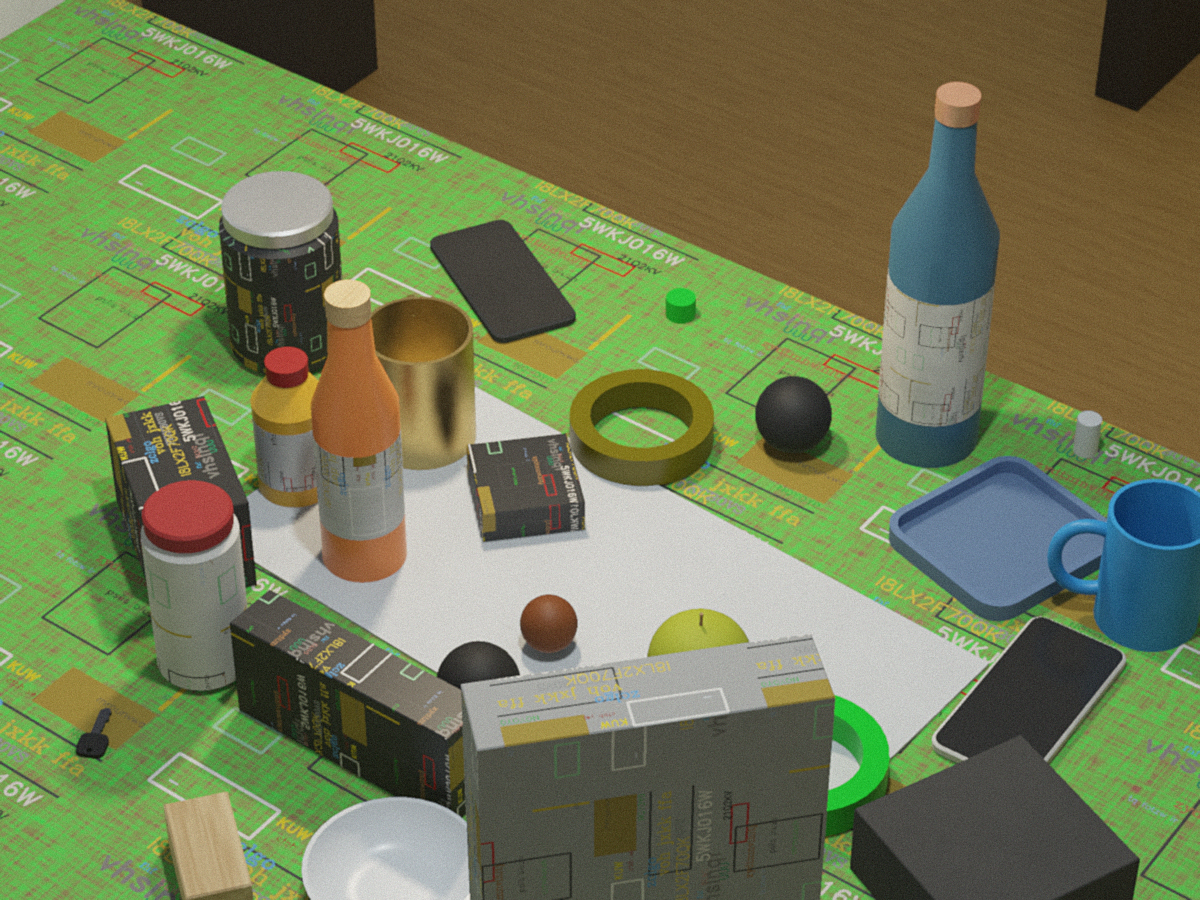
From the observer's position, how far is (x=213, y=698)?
1975mm

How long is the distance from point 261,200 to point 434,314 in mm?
158

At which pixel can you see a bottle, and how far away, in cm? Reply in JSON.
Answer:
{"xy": [357, 446], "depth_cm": 197.9}

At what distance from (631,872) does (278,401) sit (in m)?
0.559

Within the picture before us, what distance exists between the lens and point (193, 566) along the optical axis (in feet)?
6.236

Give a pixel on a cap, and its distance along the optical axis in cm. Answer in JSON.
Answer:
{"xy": [680, 305], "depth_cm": 227.8}

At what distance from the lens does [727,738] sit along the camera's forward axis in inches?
62.53

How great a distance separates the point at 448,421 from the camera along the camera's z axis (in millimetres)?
2130

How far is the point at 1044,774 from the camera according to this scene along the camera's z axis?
6.058 feet

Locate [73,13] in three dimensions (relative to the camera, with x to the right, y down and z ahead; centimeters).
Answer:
(-47.1, -39.1, 263.3)

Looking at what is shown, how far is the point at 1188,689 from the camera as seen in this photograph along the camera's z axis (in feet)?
6.507

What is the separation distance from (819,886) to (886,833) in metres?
0.135

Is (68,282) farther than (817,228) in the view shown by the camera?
No

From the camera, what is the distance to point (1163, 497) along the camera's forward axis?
79.12 inches

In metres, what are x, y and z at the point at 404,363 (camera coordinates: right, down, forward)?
(-0.139, -0.061, 2.089)

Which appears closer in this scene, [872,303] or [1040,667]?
[1040,667]

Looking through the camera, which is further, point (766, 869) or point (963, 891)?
point (963, 891)

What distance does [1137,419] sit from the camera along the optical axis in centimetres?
357.0

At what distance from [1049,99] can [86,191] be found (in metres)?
2.000
